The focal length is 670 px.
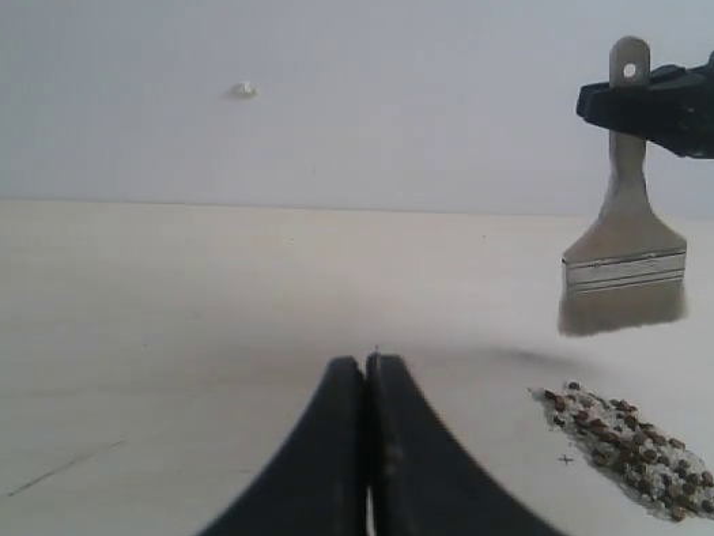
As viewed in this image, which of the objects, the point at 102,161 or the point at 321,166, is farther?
the point at 321,166

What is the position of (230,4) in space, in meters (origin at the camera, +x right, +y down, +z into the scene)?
(-0.113, -0.236, 0.590)

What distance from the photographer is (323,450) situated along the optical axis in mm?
86

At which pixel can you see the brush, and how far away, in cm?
(622, 264), 45.0 cm

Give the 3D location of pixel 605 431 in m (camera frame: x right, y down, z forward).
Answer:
(0.167, 0.109, 0.460)

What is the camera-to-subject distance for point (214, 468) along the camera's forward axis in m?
0.38

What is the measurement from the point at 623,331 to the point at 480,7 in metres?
0.34

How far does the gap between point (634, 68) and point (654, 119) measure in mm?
30

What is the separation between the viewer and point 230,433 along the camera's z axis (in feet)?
1.32

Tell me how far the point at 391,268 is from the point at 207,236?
0.588 ft

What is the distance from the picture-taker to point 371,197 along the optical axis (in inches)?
30.12

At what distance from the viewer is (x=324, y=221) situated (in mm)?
723

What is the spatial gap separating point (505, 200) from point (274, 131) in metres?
0.31

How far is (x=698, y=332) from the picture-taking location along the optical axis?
61.7 centimetres

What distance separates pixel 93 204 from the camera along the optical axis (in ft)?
2.17

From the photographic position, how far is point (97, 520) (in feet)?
1.10

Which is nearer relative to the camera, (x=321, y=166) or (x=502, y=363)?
(x=502, y=363)

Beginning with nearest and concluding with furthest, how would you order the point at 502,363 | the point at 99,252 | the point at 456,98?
the point at 502,363 → the point at 99,252 → the point at 456,98
